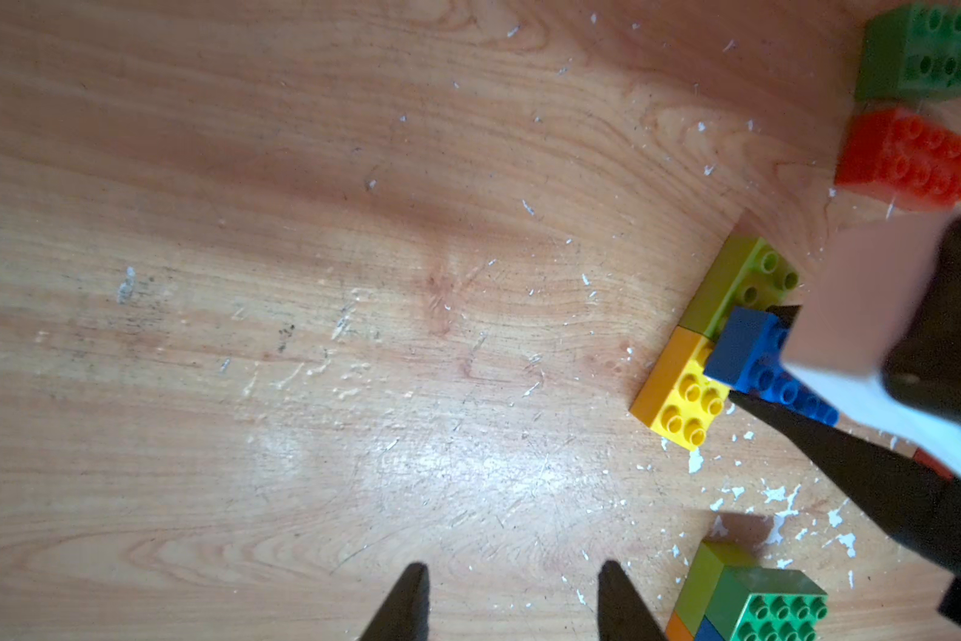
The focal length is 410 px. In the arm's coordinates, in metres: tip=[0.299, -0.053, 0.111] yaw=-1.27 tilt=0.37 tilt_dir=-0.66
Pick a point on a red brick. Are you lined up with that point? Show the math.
Red brick: at (907, 158)
Where the gripper would land: (447, 419)
Offset right in the image ≈ 0.221 m
Offset up in the image ≈ 0.108 m
Image right, in the arm's axes = (cos(yaw), sin(yaw)) = (cos(-1.27), sin(-1.27)) = (0.296, -0.955)
Image up, in the arm's axes = (-sin(yaw), cos(yaw)) = (0.955, 0.296)
Move = offset right · image right + offset up · image up = 0.221 · (0.296, -0.955) + 0.108 · (0.955, 0.296) = (0.169, -0.179) m
New position = tip + move = (0.299, -0.053) + (0.169, -0.179) = (0.468, -0.232) m
Distance to move = √(0.169² + (-0.179)²) = 0.246 m
Lined up (within 0.02 m)? 0.246 ≥ 0.02, so no
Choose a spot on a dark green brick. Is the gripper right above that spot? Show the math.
Dark green brick: at (933, 50)
Where the gripper would land: (447, 419)
Offset right in the image ≈ 0.220 m
Offset up in the image ≈ 0.150 m
Image right, in the arm's axes = (cos(yaw), sin(yaw)) = (cos(-1.27), sin(-1.27)) = (0.296, -0.955)
Image up, in the arm's axes = (-sin(yaw), cos(yaw)) = (0.955, 0.296)
Move = offset right · image right + offset up · image up = 0.220 · (0.296, -0.955) + 0.150 · (0.955, 0.296) = (0.208, -0.166) m
New position = tip + move = (0.299, -0.053) + (0.208, -0.166) = (0.507, -0.219) m
Distance to move = √(0.208² + (-0.166)²) = 0.266 m
Lined up (within 0.02 m)? 0.266 ≥ 0.02, so no
